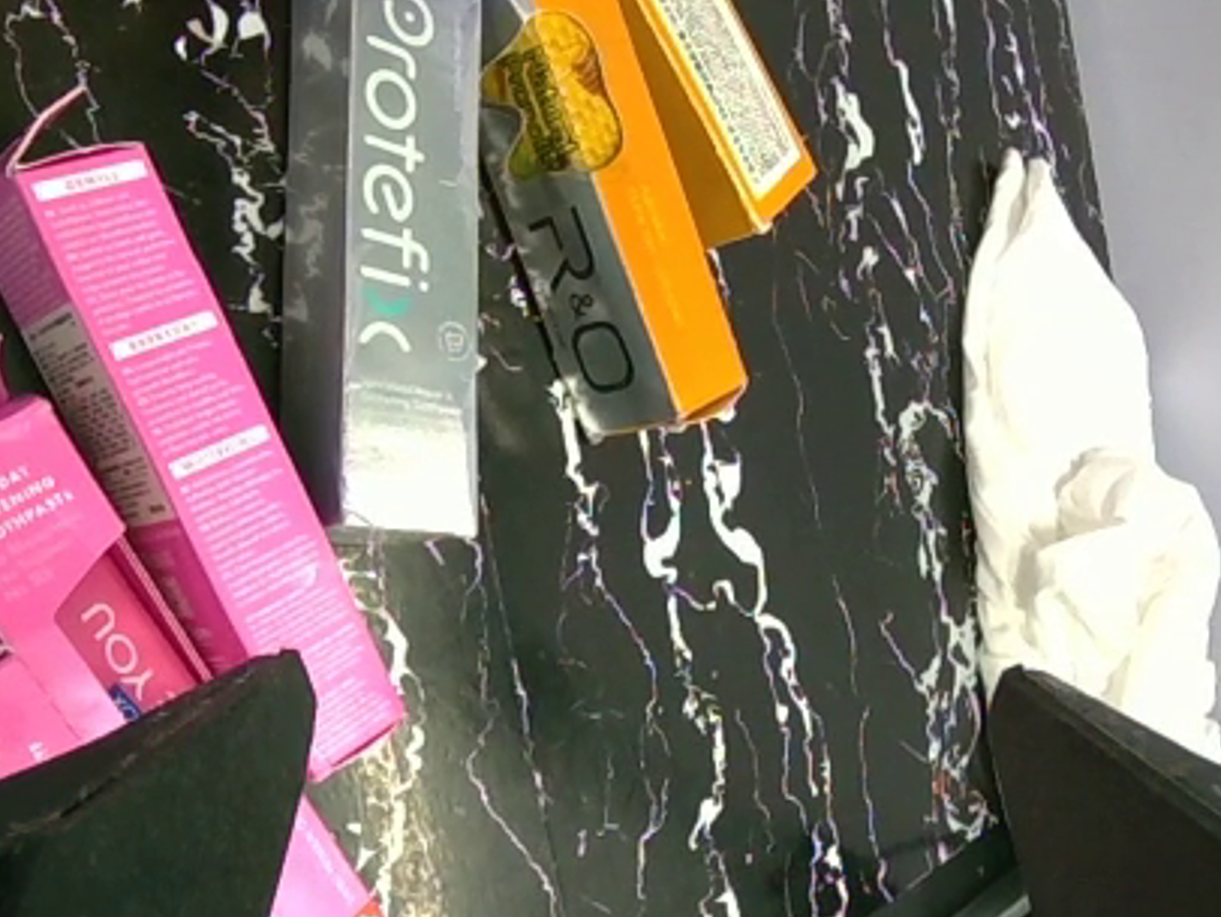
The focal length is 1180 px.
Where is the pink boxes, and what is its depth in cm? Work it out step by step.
Position in the image: (160, 410)
Opposite edges: (42, 161), (342, 760)
Size in the image = √((342 − 42)² + (760 − 161)²) = 670 px
Real size ≈ 15.7 cm
Distance from the camera = focal length × real size ÷ size in the image = 1180 × 15.7 ÷ 670 = 27.7 cm
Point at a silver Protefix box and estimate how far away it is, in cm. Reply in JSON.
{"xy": [383, 230], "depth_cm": 32.1}
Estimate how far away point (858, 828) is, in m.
0.510
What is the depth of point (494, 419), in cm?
38.9
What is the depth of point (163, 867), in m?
0.104
